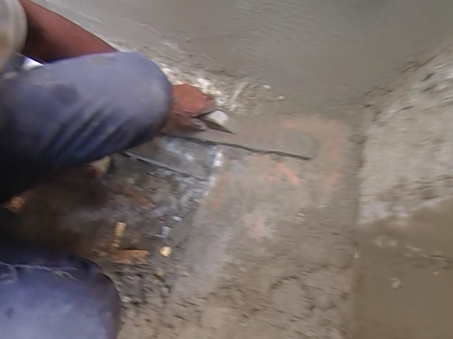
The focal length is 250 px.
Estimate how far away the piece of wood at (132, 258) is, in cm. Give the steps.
Opposite edges: (111, 257), (148, 257)
True size ≈ 8.6 cm
Size in pixels = 148 − 111 = 37 px
Depth = focal length × true size ÷ size in pixels = 250 × 8.6 ÷ 37 = 58.1 cm
